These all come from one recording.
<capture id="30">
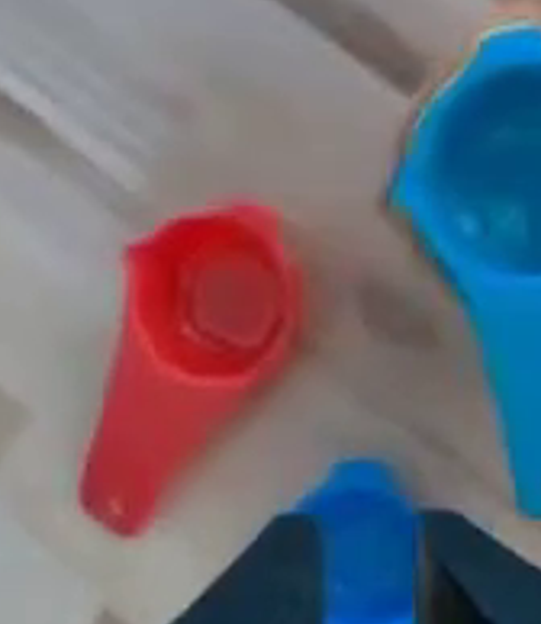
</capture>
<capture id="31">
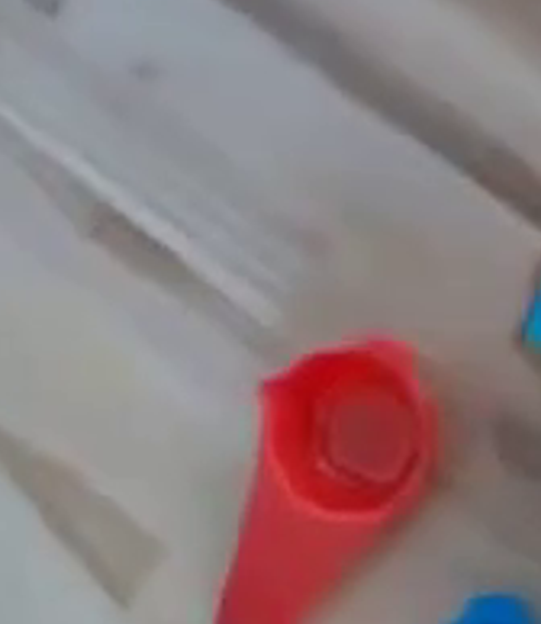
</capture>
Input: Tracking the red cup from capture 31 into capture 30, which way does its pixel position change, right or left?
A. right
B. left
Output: B
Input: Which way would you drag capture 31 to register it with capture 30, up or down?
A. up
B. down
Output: A
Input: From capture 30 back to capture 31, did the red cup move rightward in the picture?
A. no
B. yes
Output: B
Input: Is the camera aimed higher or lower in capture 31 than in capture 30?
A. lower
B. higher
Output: B
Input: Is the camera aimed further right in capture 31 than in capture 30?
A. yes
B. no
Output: B
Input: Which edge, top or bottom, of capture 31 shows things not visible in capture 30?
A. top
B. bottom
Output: A
